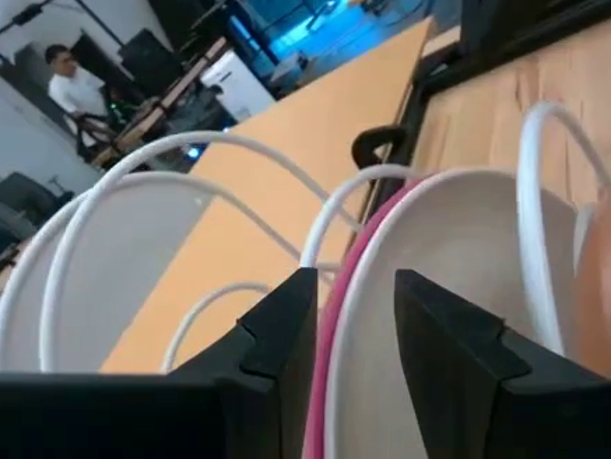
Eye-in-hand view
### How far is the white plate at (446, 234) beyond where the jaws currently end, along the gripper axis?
52 mm

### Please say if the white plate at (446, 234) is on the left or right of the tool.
right

